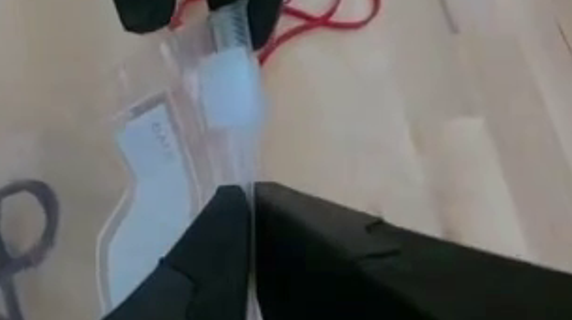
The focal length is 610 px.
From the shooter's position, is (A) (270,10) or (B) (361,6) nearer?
(A) (270,10)

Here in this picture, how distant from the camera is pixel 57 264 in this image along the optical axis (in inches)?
8.47

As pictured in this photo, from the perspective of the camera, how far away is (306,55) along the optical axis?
11.38 inches

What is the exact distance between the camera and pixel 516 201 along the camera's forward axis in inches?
12.24

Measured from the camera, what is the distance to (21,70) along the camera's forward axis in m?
0.23

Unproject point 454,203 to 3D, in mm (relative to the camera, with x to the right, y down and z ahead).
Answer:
(75, 19, 296)

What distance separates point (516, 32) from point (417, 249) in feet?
1.02

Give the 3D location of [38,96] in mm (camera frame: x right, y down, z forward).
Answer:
(-99, -25, 230)

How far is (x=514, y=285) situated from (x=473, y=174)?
0.26 metres

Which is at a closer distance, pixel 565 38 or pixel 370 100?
pixel 370 100

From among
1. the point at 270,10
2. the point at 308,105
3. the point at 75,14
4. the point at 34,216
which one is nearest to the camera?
the point at 270,10

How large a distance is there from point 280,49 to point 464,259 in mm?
227

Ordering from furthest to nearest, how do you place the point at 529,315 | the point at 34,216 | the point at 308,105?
the point at 308,105 → the point at 34,216 → the point at 529,315

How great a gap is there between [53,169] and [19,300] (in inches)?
1.94

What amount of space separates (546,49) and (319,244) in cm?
31.8

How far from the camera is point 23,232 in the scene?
21.3cm

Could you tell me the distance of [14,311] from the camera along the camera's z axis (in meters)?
0.20

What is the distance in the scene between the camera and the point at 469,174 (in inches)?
11.99

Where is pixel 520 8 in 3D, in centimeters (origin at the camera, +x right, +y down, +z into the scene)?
(12.9, -8.6, 35.7)

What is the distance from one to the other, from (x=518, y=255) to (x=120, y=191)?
0.18 metres

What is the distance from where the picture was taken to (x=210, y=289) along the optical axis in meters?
0.06

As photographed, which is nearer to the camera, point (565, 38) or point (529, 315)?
point (529, 315)

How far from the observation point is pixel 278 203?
0.303 ft
